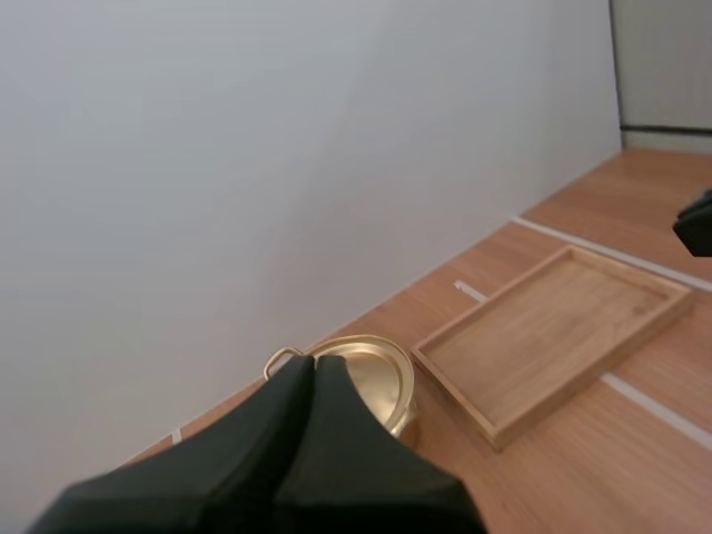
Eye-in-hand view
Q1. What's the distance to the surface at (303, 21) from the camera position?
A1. 48.5 centimetres

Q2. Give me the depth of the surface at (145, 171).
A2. 47.2 centimetres

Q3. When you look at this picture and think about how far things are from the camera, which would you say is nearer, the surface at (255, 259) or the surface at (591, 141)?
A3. the surface at (255, 259)

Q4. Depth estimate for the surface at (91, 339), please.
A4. 51.1 centimetres

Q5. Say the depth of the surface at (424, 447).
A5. 43.3 centimetres

